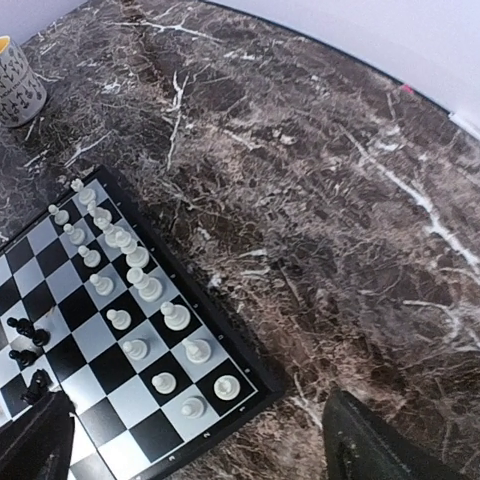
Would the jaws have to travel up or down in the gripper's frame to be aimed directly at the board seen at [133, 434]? For pointing at the board seen at [133, 434], the required vertical shift in gripper coordinates is down.
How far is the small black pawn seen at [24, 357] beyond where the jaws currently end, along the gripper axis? Something like 128 millimetres.
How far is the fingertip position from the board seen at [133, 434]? About 168 millimetres straight-line.
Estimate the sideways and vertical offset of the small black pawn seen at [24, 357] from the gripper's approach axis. Move the gripper 150 millimetres to the left and 115 millimetres down.
